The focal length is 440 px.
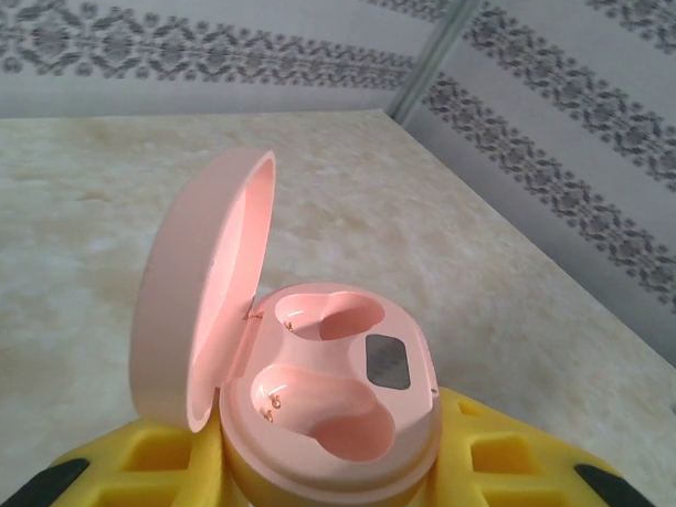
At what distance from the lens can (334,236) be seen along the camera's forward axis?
19.02 inches

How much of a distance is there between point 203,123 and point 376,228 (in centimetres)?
24.4

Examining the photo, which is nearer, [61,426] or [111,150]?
[61,426]

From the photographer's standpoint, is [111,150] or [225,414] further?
[111,150]

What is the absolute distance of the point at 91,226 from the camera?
1.119ft

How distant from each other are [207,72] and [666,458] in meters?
0.681

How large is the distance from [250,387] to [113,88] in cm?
47.2

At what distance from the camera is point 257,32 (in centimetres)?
52.5

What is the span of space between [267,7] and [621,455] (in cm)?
62.7

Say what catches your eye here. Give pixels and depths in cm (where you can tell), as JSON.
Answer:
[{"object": "small dark window", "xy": [387, 360]}, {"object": "pink charging case", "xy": [331, 425], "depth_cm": 7.8}]

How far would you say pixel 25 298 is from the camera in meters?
0.278

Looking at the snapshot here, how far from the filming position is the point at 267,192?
0.098 metres

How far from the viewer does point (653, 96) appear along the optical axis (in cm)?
64.5

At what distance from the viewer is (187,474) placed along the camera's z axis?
5.9cm

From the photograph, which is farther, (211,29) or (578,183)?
(578,183)

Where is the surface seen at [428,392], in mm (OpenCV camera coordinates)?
(17, 26, 80)

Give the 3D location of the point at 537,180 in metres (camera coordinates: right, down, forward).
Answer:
(0.351, -0.128, 0.771)

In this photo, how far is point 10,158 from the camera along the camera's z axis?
35.0 cm
